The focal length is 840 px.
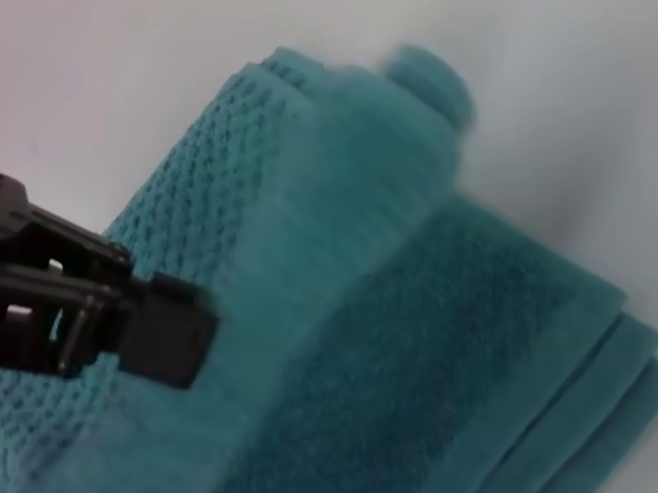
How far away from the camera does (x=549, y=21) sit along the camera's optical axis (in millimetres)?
288

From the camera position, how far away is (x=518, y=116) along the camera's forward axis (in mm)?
286

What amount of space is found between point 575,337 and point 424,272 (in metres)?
0.050

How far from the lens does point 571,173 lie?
0.280 meters

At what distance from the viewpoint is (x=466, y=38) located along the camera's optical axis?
0.962 feet

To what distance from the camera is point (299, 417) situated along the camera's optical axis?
0.886ft

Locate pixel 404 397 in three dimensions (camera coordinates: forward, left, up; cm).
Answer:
(26.4, -2.4, -4.7)

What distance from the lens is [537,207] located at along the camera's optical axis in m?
0.280

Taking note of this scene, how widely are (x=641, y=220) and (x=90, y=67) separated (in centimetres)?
20.4

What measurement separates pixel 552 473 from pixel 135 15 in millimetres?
218

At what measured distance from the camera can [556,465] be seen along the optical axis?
0.845ft

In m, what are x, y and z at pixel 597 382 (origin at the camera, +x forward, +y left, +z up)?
(0.260, -0.083, -0.042)

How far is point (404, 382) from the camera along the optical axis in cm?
26.6

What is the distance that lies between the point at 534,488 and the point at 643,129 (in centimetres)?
12.1

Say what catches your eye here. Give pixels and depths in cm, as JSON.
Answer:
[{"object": "towel", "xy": [449, 361], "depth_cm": 26.4}]
